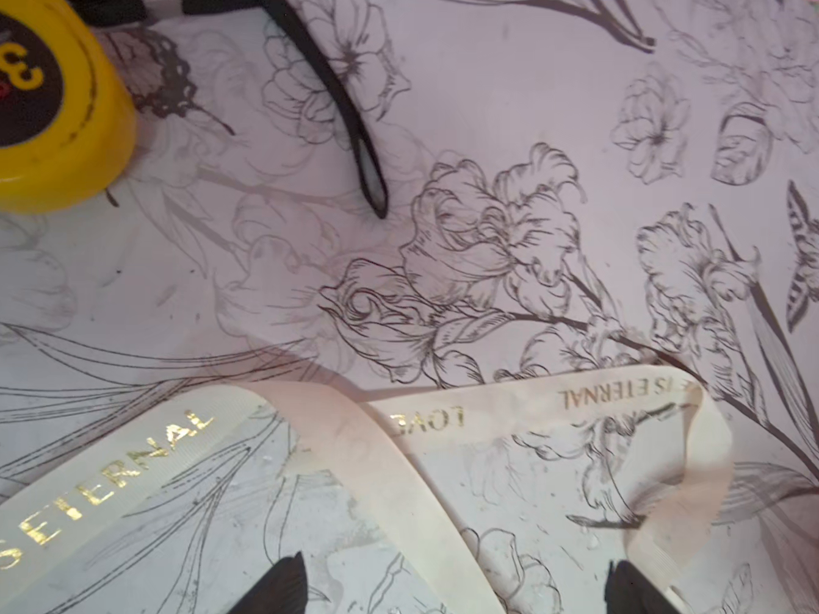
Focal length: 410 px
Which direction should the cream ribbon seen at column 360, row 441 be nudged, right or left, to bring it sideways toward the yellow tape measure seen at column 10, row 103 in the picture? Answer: Left.
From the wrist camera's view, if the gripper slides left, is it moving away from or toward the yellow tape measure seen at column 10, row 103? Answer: Toward.
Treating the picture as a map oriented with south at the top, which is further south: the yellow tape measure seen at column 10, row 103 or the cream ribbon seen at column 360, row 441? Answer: The yellow tape measure.
